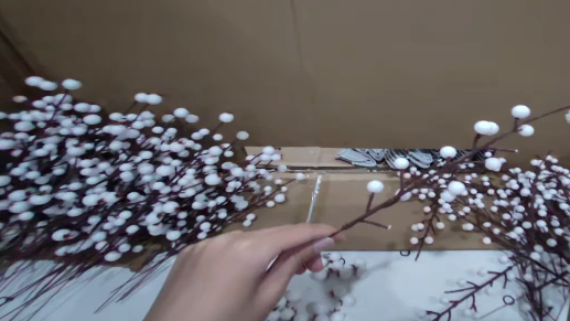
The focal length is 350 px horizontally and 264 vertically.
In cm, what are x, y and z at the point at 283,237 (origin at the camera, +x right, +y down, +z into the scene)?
(0.2, 6.2, 24.2)

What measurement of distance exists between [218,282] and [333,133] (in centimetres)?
37.4

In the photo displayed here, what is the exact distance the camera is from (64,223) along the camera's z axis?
1.832ft

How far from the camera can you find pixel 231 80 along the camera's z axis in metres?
0.487

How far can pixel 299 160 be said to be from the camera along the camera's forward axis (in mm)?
678

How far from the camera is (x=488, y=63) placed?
376 mm

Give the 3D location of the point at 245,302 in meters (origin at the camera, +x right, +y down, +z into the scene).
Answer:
(-0.017, 0.101, 0.230)

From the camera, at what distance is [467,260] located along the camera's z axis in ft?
1.493

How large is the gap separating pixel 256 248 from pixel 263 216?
337 mm

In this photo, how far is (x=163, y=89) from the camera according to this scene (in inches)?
20.72

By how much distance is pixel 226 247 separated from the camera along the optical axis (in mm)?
239

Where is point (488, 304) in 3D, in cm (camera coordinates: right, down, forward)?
(23.8, 22.8, 40.6)

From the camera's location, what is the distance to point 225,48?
1.453 ft

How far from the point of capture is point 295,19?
1.257 feet
